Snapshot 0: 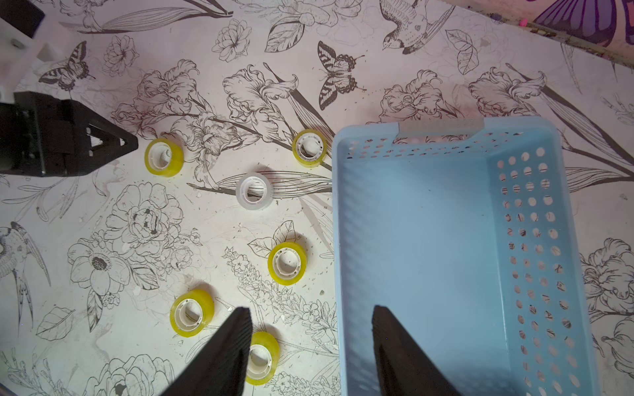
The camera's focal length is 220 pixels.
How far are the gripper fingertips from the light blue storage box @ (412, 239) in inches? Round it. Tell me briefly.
Something like 9 inches.

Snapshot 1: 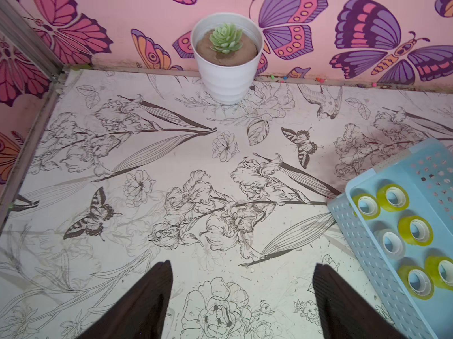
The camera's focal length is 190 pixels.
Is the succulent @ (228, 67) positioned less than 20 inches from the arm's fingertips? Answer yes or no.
yes

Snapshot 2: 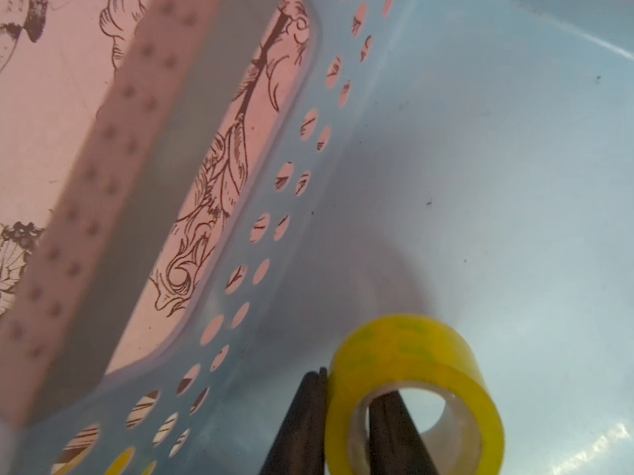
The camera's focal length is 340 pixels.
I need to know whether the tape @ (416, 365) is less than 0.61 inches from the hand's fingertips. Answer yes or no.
no

